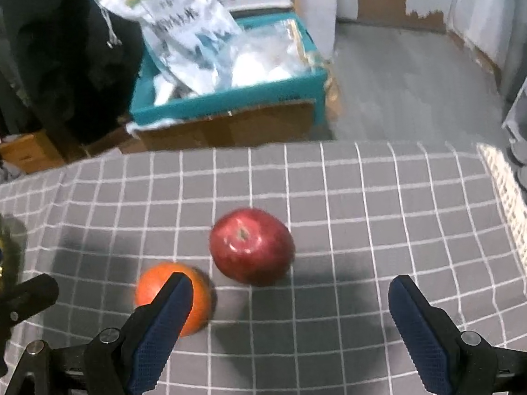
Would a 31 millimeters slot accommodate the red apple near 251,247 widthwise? no
